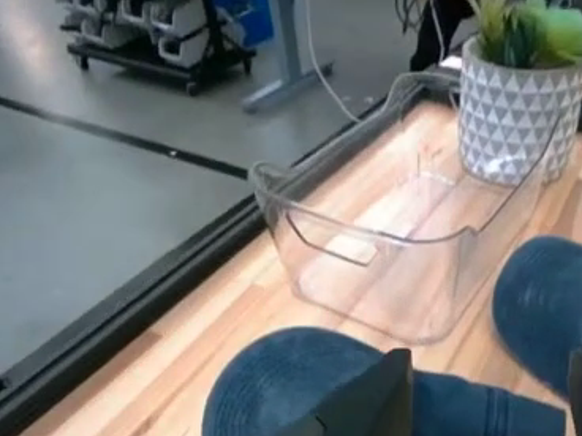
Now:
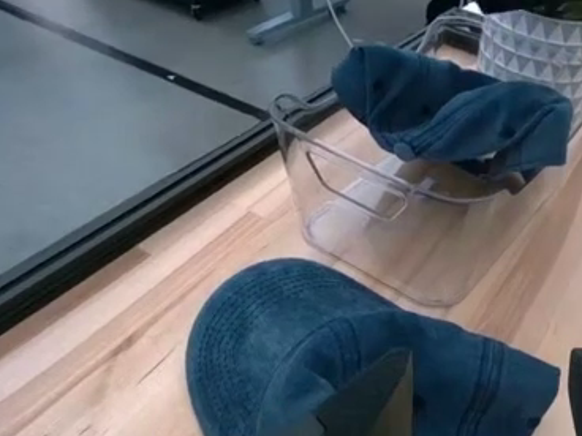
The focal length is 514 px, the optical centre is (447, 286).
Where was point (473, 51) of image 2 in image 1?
[453, 105]
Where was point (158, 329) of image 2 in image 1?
[174, 409]
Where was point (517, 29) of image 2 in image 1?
[492, 82]
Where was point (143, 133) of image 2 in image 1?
[148, 209]
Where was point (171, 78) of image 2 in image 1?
[173, 154]
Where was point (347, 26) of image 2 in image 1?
[335, 86]
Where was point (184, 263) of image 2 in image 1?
[194, 340]
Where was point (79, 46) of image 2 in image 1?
[84, 133]
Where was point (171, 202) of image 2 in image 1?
[178, 283]
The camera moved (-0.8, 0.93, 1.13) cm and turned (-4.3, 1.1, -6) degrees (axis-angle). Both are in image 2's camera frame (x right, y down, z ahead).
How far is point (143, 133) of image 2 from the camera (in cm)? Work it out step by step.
Match in image 1: (148, 209)
Lens distortion: small
Without the rotation = (148, 209) rotated by (4.3, -1.1, 6) degrees = (142, 136)
Disparity in y = 136 - 133 = 3 px, too small to triangulate
Estimated depth: about 188.8 cm
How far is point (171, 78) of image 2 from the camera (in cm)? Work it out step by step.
Match in image 1: (173, 154)
Lens distortion: small
Without the rotation = (173, 154) rotated by (4.3, -1.1, 6) degrees = (171, 81)
Disparity in y = 81 - 78 = 3 px, too small to triangulate
Estimated depth: about 219.1 cm
